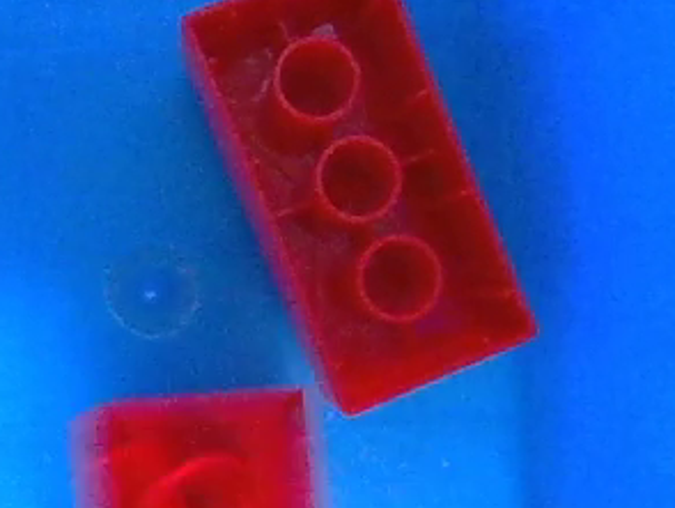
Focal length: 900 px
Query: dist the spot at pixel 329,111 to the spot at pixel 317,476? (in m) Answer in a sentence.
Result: The distance from the spot at pixel 329,111 to the spot at pixel 317,476 is 0.059 metres.
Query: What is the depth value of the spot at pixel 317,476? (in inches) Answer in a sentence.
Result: In camera coordinates, the spot at pixel 317,476 has a depth of 5.8 inches.
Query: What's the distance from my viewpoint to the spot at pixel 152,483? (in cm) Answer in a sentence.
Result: The depth of the spot at pixel 152,483 is 11.7 centimetres.
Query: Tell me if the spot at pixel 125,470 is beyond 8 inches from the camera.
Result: No.
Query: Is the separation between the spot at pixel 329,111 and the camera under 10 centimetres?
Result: No.
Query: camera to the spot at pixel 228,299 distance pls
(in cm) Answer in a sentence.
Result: The spot at pixel 228,299 has a depth from the camera of 15.1 centimetres.
